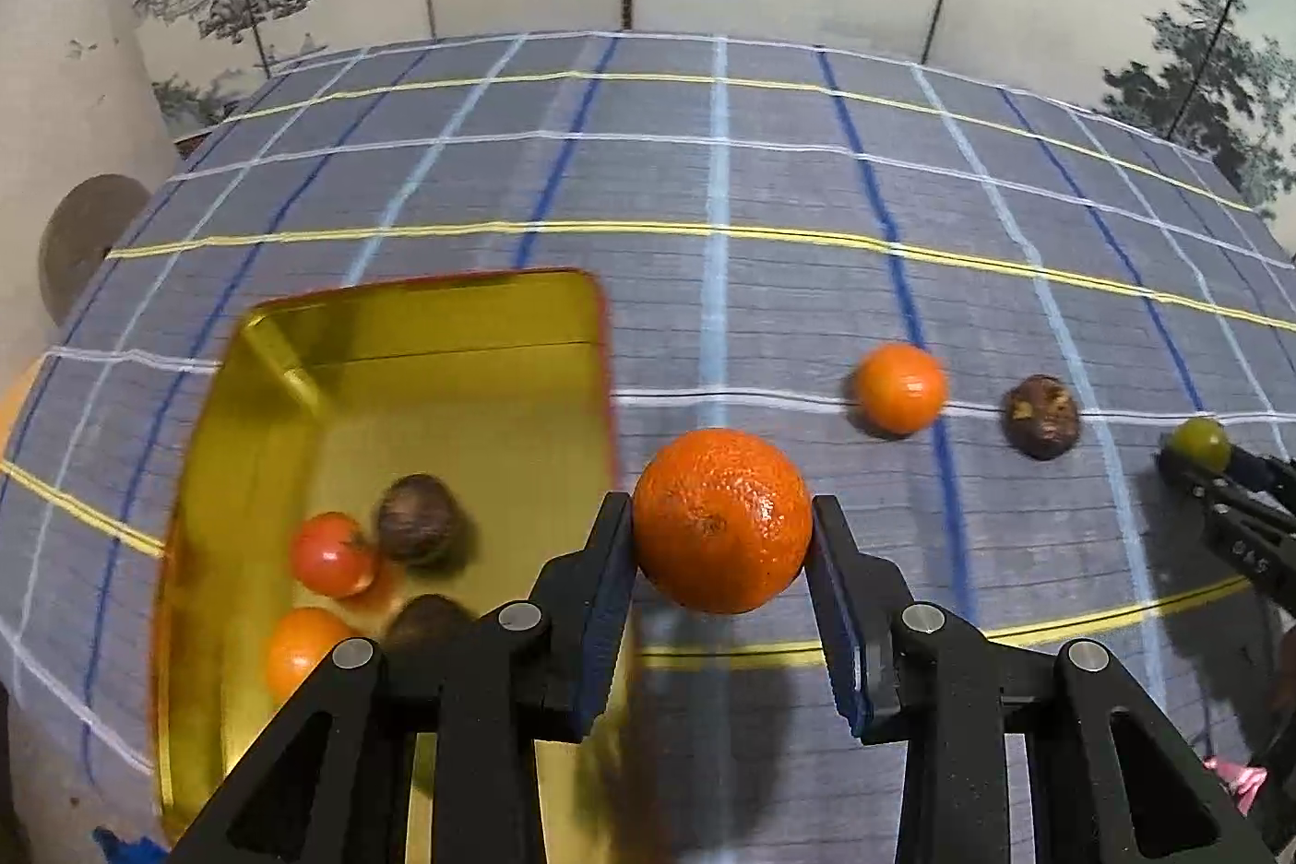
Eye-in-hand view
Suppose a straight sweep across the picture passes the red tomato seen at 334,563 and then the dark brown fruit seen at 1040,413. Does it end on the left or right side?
Right.

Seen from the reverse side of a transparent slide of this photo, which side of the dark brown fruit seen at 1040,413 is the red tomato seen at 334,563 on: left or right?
Right.

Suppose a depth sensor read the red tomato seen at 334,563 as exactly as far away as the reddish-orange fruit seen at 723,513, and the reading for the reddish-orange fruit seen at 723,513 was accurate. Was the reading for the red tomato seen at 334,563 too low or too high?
Too low.

